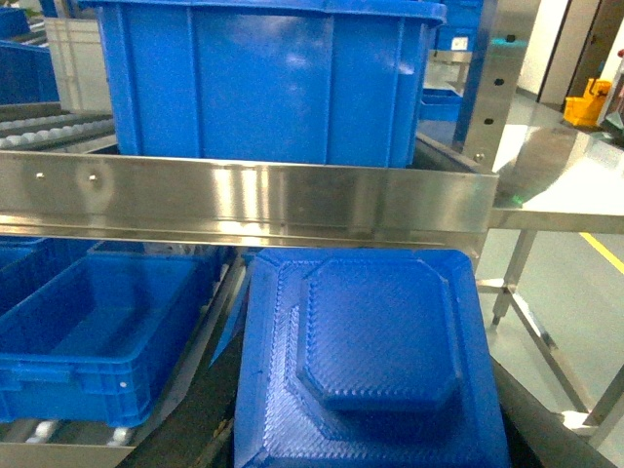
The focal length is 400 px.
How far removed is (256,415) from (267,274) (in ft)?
0.08

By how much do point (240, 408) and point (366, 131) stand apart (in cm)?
37.7

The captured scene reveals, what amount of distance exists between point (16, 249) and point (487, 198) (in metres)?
1.21

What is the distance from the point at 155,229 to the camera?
44.3 cm

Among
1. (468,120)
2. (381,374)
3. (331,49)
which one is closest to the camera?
(381,374)

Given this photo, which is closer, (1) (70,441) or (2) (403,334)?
(2) (403,334)

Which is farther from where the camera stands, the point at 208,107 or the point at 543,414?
the point at 208,107

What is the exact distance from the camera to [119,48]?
0.38m

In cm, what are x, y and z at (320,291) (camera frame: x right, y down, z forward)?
(0.0, 0.8, 6.9)

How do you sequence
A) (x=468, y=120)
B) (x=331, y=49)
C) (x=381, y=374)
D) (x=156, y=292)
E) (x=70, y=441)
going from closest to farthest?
(x=381, y=374) < (x=331, y=49) < (x=468, y=120) < (x=70, y=441) < (x=156, y=292)

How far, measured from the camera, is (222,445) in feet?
0.20

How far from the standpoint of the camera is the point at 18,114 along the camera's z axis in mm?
904

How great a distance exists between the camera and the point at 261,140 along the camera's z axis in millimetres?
412

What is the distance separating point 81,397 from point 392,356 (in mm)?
831

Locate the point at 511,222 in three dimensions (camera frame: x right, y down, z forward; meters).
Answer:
(0.330, -0.037, 0.686)

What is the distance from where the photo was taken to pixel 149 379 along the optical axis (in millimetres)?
761

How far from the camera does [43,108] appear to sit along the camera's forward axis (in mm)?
982

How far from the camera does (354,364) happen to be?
63 mm

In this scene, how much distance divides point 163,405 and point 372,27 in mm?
768

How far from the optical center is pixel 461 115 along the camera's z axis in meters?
0.54

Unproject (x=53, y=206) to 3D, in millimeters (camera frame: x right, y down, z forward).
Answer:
(-297, -42, 433)

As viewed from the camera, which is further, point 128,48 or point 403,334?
point 128,48

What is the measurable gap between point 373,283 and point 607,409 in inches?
47.38
